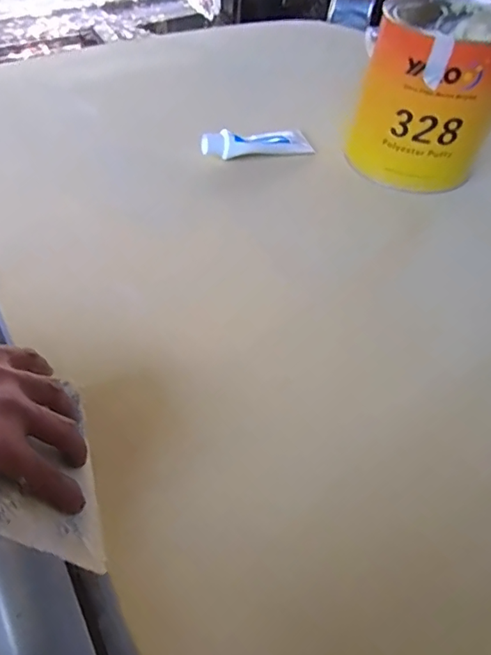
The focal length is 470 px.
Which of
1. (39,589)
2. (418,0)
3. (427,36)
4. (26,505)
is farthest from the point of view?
(418,0)

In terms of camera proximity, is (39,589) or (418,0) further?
(418,0)

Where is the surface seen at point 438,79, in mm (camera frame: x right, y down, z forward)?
(192, -249, 514)

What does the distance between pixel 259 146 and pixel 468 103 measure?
0.23 meters

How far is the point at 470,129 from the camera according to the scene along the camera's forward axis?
552 millimetres

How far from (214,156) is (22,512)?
481mm

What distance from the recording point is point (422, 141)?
559 millimetres

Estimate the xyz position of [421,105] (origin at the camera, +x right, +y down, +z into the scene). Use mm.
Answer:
(183, -234, 537)

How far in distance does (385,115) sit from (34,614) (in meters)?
0.58

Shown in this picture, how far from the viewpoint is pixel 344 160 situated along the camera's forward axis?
0.62 meters

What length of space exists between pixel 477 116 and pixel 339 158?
15.1 centimetres

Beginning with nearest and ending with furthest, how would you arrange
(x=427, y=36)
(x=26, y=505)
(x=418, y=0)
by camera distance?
(x=26, y=505) < (x=427, y=36) < (x=418, y=0)

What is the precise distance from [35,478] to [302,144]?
54.0 centimetres

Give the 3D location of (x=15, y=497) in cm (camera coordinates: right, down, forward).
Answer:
(-13.3, 9.8, 25.1)

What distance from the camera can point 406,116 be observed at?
548mm

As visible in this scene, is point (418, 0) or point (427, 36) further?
point (418, 0)

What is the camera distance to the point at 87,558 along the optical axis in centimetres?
28.3

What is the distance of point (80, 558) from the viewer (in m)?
0.28

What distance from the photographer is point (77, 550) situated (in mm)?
276

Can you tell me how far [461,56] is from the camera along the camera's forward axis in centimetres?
49.6

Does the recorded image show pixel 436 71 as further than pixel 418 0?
No

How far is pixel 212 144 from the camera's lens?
596mm

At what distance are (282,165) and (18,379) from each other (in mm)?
449
